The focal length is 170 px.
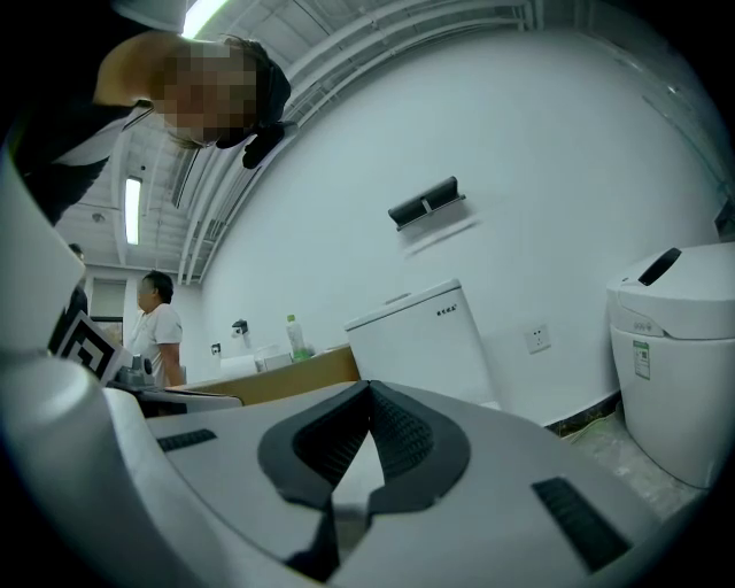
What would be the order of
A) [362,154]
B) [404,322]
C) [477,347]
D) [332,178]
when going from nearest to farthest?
[477,347]
[404,322]
[362,154]
[332,178]

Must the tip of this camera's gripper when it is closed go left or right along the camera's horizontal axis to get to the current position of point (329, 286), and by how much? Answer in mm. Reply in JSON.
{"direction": "left", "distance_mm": 208}

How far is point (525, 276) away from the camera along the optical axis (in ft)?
1.55

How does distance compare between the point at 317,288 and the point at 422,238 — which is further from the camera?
the point at 317,288

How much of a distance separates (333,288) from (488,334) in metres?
0.71

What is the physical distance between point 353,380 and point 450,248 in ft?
1.89

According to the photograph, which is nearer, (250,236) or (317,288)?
(317,288)

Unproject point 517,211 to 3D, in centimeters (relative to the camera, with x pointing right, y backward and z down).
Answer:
(53.6, -48.3, -30.3)

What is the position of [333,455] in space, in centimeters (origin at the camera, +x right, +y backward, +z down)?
(-1.8, -6.7, 7.9)

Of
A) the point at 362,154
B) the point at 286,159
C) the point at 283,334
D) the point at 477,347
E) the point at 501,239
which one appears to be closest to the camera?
the point at 477,347

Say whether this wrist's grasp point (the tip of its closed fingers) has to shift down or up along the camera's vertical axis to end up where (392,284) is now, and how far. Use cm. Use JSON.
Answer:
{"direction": "up", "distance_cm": 9.8}

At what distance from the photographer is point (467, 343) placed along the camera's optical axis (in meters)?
0.35

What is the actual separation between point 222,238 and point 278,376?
9.241ft

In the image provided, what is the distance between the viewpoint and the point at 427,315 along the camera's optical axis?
0.40m

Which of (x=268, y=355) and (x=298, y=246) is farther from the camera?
(x=298, y=246)

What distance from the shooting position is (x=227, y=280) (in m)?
1.78

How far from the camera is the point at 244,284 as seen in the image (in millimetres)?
1498

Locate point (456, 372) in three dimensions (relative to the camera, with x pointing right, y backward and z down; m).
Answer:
(0.200, -0.358, 0.179)

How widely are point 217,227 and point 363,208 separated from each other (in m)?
2.47

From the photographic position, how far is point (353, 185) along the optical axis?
86.2 centimetres

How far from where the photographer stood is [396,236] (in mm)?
720

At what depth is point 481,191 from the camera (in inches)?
21.55

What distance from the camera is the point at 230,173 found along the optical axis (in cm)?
128.6

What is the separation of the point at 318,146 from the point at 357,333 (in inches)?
56.29

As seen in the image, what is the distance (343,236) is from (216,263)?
2.63m

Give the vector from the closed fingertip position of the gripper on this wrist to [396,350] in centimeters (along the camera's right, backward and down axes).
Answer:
(7.6, -32.8, 9.1)

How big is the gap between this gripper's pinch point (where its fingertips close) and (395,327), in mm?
343
